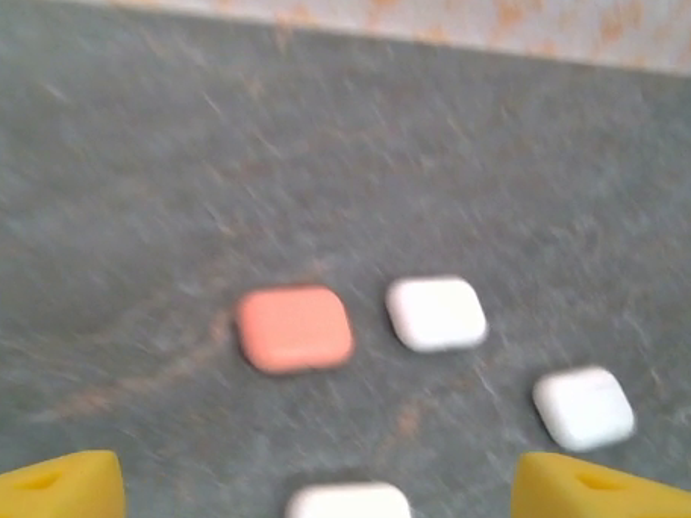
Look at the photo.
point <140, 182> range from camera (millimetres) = 351
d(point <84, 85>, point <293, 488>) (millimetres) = 284
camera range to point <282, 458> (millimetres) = 289
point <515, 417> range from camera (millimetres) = 353
